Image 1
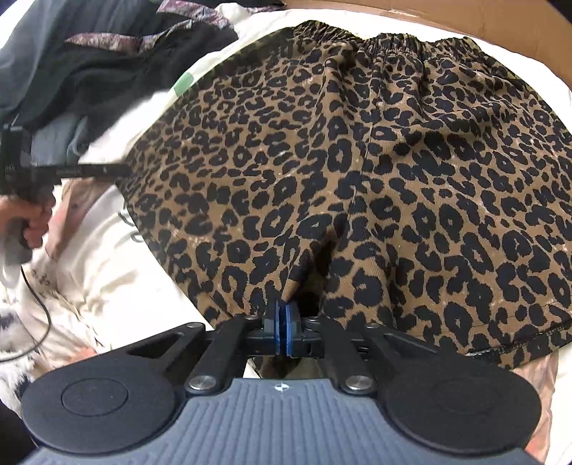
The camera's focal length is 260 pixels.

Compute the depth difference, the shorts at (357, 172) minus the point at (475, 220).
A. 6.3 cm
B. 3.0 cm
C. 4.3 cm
C.
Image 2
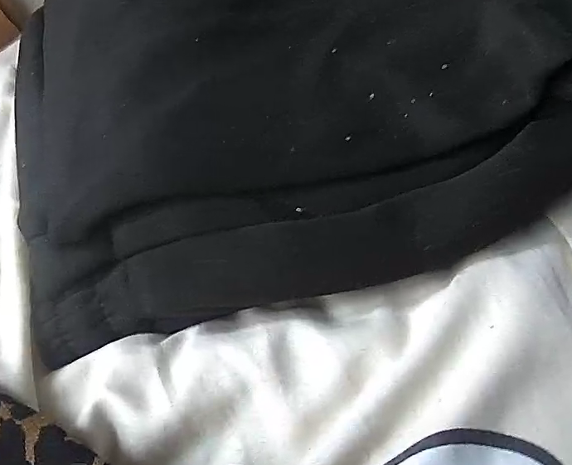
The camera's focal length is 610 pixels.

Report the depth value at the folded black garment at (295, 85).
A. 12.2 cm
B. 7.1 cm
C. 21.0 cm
C.
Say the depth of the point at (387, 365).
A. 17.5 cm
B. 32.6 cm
A.
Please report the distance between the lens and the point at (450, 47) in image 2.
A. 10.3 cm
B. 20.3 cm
B.
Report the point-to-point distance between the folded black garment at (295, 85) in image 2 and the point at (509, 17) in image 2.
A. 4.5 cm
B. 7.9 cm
B.
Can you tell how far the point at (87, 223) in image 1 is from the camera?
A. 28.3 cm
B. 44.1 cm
A.
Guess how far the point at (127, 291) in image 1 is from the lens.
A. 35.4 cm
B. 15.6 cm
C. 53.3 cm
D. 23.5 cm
D.
